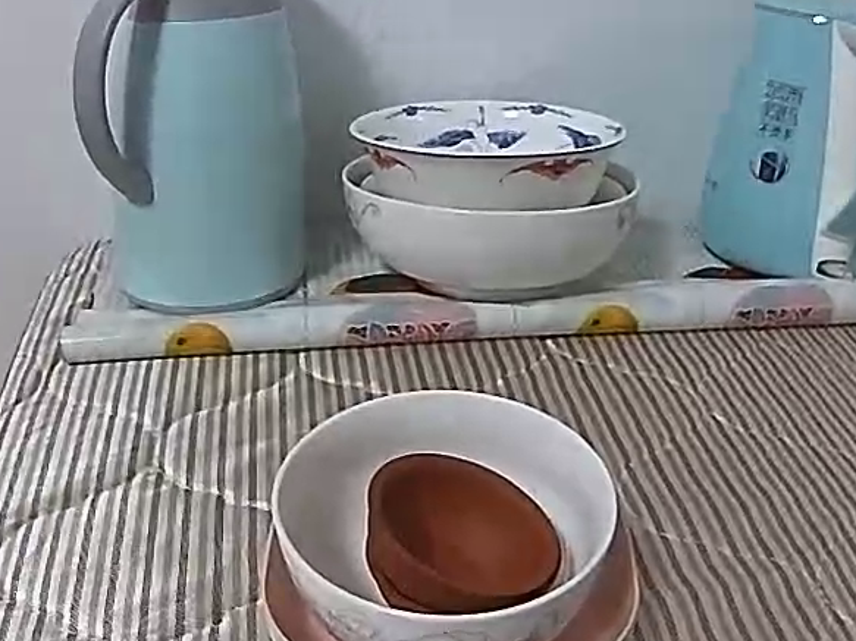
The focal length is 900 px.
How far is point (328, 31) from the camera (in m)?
0.592
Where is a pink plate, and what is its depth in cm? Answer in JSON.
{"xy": [605, 615], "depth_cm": 32.1}
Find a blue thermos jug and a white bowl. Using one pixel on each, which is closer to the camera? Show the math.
Blue thermos jug: pixel (197, 151), depth ~ 48.8 cm
White bowl: pixel (319, 483), depth ~ 33.3 cm
Depths: 33.3 < 48.8
Answer: white bowl
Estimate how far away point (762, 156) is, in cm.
60.2
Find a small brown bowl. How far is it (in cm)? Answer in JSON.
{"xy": [458, 536], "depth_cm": 32.6}
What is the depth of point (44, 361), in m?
0.495
